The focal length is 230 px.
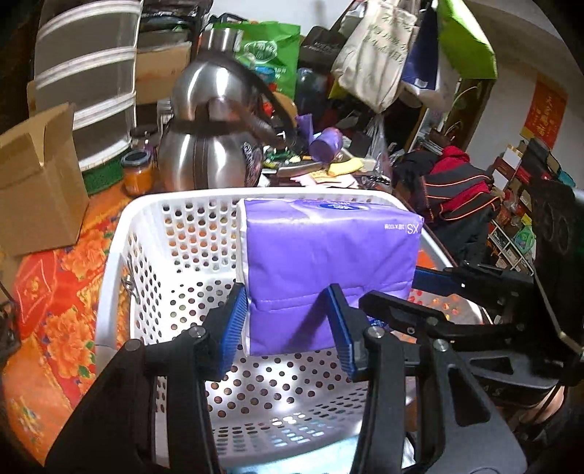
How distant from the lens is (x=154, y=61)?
48.5 centimetres

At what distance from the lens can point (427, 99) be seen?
512mm

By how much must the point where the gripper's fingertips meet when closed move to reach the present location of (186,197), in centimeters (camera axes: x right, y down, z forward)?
(-9.2, -6.4, 6.0)

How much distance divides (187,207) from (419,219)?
0.643ft

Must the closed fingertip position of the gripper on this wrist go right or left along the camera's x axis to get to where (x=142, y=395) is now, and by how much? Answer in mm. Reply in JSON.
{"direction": "left", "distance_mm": 45}

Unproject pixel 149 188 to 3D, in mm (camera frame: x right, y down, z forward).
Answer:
(-248, -76, 349)

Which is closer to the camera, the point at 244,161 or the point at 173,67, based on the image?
the point at 244,161

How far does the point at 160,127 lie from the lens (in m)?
0.36

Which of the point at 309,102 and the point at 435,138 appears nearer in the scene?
the point at 309,102

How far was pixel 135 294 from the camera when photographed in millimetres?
147

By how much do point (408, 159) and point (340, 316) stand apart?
34.20 inches

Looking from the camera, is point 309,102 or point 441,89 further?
point 309,102

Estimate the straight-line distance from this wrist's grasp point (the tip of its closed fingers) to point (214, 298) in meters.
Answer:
0.14

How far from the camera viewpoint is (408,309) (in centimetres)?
10.8

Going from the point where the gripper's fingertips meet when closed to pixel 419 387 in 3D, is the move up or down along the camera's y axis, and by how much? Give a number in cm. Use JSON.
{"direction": "down", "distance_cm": 2.3}

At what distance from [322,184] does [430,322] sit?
15.25 inches

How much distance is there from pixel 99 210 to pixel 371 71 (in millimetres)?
799

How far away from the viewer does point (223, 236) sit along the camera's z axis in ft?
0.78

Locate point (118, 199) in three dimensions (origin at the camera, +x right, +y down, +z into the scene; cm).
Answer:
(-31.3, -5.7, 32.9)

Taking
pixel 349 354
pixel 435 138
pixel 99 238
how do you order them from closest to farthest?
pixel 349 354, pixel 99 238, pixel 435 138

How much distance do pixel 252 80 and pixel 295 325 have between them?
0.27 metres

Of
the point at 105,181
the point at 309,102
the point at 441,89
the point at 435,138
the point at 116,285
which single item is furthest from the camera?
the point at 435,138

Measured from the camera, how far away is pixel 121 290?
0.13 meters

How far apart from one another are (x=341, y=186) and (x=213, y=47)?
1.187 feet

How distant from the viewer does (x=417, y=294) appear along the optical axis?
8.79 inches

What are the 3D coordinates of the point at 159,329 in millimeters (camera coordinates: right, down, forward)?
(-129, 101, 185)

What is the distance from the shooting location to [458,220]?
1.862 feet
